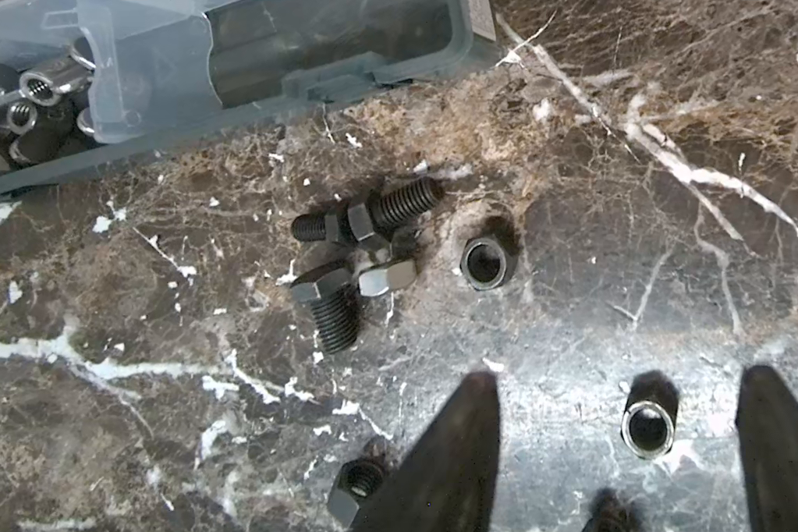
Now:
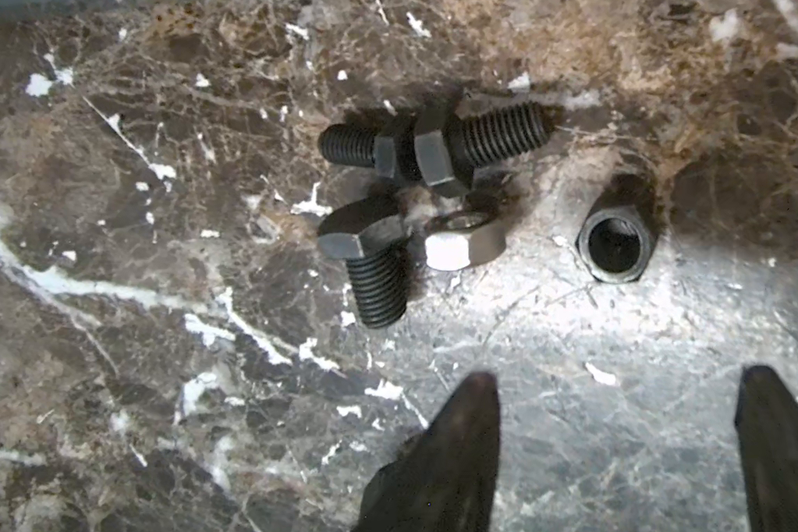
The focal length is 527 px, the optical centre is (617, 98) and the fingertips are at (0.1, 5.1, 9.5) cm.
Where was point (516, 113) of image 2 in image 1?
[414, 186]
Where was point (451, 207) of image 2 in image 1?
[383, 260]
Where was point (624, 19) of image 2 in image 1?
[481, 115]
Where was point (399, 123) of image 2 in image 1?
[340, 205]
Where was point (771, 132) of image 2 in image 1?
[580, 172]
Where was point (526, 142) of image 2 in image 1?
[421, 204]
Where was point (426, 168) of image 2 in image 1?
[356, 230]
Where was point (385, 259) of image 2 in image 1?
[338, 301]
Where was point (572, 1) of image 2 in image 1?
[448, 109]
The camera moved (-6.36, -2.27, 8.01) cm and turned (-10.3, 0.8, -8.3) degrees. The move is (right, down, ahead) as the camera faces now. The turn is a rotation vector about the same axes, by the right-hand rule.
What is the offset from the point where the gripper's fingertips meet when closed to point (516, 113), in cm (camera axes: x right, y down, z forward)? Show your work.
Match in image 1: (414, 186)
Lens distortion: small
Without the rotation = (414, 186) rotated by (10.3, -0.8, 8.3) degrees = (404, 60)
Shift in x = 404 − 516 = -112 px
Pixels from centre = 404 − 617 = -213 px
Depth = (focal length × move right − pixels from centre × move ahead) / shift = (527 × (-6.36) − (-213) × 8.01) / (-112) = (-3351.72 − (-1706.13)) / (-112) = -1645.59 / (-112) = 14.7 cm
Right of the camera = (x − centre x) × depth / focal length = (516 − 617) × 14.7 / 527 = -2.8 cm
Down from the camera = (y − centre y) × depth / focal length = (113 − 98) × 14.7 / 527 = 0.4 cm
From the fingertips = (right, down, depth) − fingertips = (-2.8, 0.4, 14.7) − (0.1, 5.1, 9.5) = (-2.9, -4.7, 5.2) cm
If I closed now, would that point be between the fingertips? no
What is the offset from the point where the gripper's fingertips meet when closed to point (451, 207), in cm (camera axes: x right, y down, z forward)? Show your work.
Match in image 1: (383, 260)
Lens distortion: small
Without the rotation = (383, 260) rotated by (10.3, -0.8, 8.3) degrees = (368, 127)
Shift in x = 368 − 451 = -83 px
Pixels from centre = 368 − 617 = -249 px
Depth = (focal length × move right − pixels from centre × move ahead) / shift = (527 × (-6.36) − (-249) × 8.01) / (-83) = (-3351.72 − (-1994.49)) / (-83) = -1357.23 / (-83) = 16.4 cm
Right of the camera ≈ -5.2 cm
Down from the camera ≈ 3.2 cm
From the fingertips = (right, down, depth) − fingertips = (-5.2, 3.2, 16.4) − (0.1, 5.1, 9.5) = (-5.3, -1.9, 6.9) cm
If I closed now, would that point be between the fingertips? no
